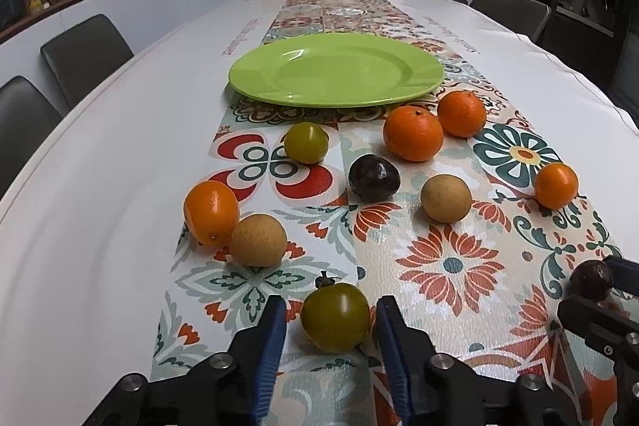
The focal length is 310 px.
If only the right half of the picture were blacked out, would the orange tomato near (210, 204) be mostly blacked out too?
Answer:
no
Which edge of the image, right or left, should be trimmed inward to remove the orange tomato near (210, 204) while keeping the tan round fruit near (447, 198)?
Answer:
left
